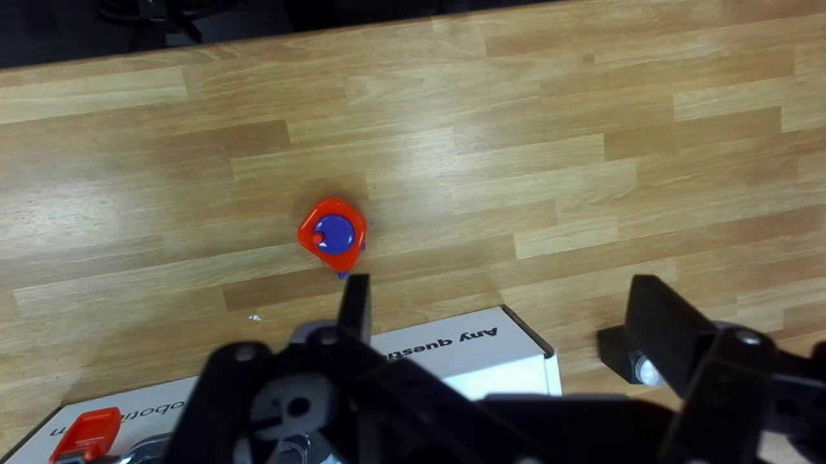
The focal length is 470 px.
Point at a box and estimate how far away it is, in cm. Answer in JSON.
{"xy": [500, 350], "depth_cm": 37.3}
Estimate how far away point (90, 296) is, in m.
0.411
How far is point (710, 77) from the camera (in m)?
0.452
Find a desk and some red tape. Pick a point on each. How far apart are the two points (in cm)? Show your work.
Desk: at (419, 162), depth ≈ 42.9 cm
Red tape: at (333, 233), depth ≈ 39.7 cm
Offset across the image ≈ 9.7 cm
Depth offset = 42.9 - 39.7 = 3.2 cm
Straight-line distance = √(offset across the image² + depth offset²) = √(9.7² + 3.2²) = 10.2 cm
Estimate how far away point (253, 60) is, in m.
0.390
